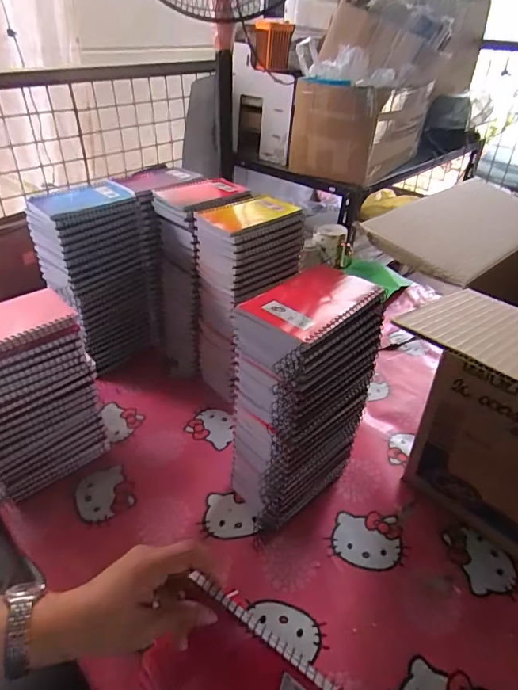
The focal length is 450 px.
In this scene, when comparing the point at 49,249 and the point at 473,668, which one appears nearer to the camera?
the point at 473,668

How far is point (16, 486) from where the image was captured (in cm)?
53.5

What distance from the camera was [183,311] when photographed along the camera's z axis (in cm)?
81.0

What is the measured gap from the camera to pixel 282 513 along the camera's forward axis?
51.1 centimetres

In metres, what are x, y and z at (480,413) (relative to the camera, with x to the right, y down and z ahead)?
(0.232, 0.072, 0.471)

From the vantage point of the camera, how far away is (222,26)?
86.3cm

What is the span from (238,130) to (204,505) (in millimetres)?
1095

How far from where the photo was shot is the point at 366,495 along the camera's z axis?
0.583 meters

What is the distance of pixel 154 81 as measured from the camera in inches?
45.09

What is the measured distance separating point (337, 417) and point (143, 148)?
3.280 feet

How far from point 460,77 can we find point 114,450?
1654 mm

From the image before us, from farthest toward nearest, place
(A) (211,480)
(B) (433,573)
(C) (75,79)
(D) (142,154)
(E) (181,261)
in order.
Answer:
(D) (142,154)
(C) (75,79)
(E) (181,261)
(A) (211,480)
(B) (433,573)

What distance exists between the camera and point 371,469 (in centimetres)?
60.8

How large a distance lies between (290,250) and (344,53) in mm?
625

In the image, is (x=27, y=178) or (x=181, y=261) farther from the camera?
(x=27, y=178)

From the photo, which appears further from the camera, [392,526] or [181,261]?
[181,261]

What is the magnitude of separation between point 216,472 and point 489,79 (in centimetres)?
160.2

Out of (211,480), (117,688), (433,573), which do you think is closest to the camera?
(117,688)

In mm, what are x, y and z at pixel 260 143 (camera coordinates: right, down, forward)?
(3, -563, 1237)

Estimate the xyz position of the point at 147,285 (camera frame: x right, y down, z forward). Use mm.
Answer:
(-190, -101, 756)

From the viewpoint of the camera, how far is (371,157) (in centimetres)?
106.3

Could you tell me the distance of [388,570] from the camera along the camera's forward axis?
50.7cm

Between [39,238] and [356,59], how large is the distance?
0.807 m
